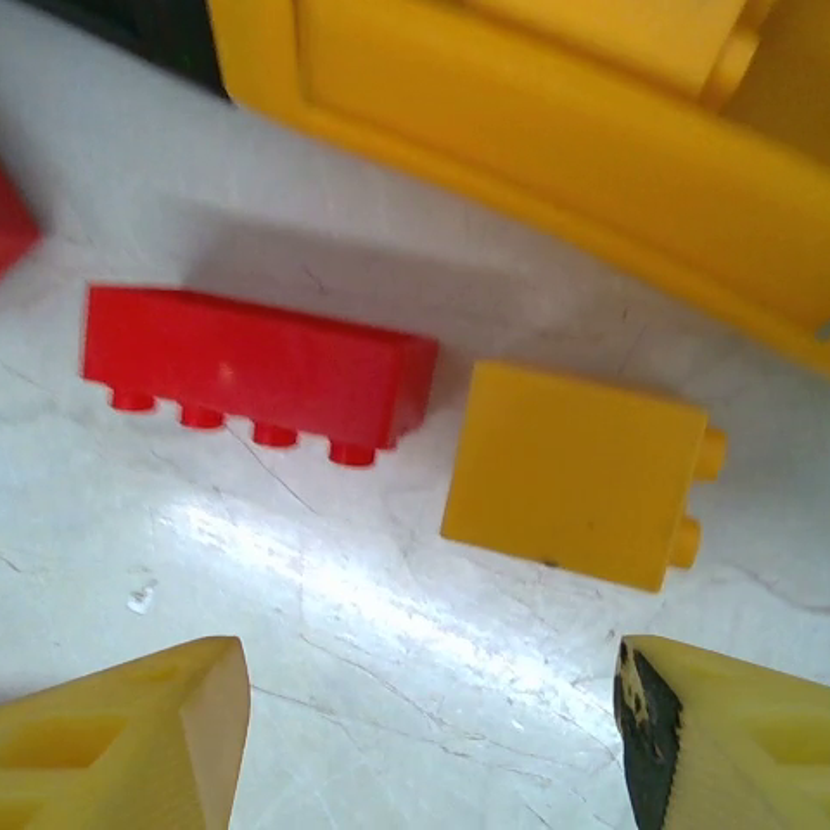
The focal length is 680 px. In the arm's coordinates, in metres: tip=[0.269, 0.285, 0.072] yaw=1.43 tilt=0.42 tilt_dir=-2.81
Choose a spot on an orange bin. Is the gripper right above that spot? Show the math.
Orange bin: at (618, 156)
Spot straight below the gripper: (482, 552)
Error right in the picture ≈ 0.025 m
Error up in the picture ≈ 0.070 m
Picture right, in the arm's axes = (cos(yaw), sin(yaw)) = (cos(1.43), sin(1.43)) = (0.140, 0.990)
Picture up, in the arm's axes = (-sin(yaw), cos(yaw)) = (-0.990, 0.140)
Move = error right * picture right + error up * picture up = 0.025 * (0.140, 0.990) + 0.070 * (-0.990, 0.140) = (-0.066, 0.035) m
Target = tip + move = (0.269, 0.285) + (-0.066, 0.035) = (0.203, 0.320) m
Length of the move = sqrt((-0.066)^2 + 0.035^2) = 0.075 m
Lined up (within 0.02 m)? 0.075 >= 0.02, so no
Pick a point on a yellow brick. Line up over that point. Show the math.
Yellow brick: at (574, 476)
Spot straight below the gripper: (482, 552)
Error right in the picture ≈ 0.020 m
Error up in the picture ≈ 0.023 m
Picture right, in the arm's axes = (cos(yaw), sin(yaw)) = (cos(1.43), sin(1.43)) = (0.140, 0.990)
Picture up, in the arm's axes = (-sin(yaw), cos(yaw)) = (-0.990, 0.140)
Move = error right * picture right + error up * picture up = 0.020 * (0.140, 0.990) + 0.023 * (-0.990, 0.140) = (-0.020, 0.023) m
Target = tip + move = (0.269, 0.285) + (-0.020, 0.023) = (0.249, 0.308) m
Length of the move = sqrt((-0.020)^2 + 0.023^2) = 0.030 m
Already lined up (within 0.02 m)? 0.030 >= 0.02, so no
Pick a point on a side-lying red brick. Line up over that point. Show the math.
Side-lying red brick: at (260, 369)
Spot straight below the gripper: (482, 552)
Error right in the picture ≈ -0.036 m
Error up in the picture ≈ 0.041 m
Picture right, in the arm's axes = (cos(yaw), sin(yaw)) = (cos(1.43), sin(1.43)) = (0.140, 0.990)
Picture up, in the arm's axes = (-sin(yaw), cos(yaw)) = (-0.990, 0.140)
Move = error right * picture right + error up * picture up = -0.036 * (0.140, 0.990) + 0.041 * (-0.990, 0.140) = (-0.046, -0.030) m
Target = tip + move = (0.269, 0.285) + (-0.046, -0.030) = (0.223, 0.255) m
Length of the move = sqrt((-0.046)^2 + (-0.030)^2) = 0.055 m
Already lined up (within 0.02 m)? 0.055 >= 0.02, so no
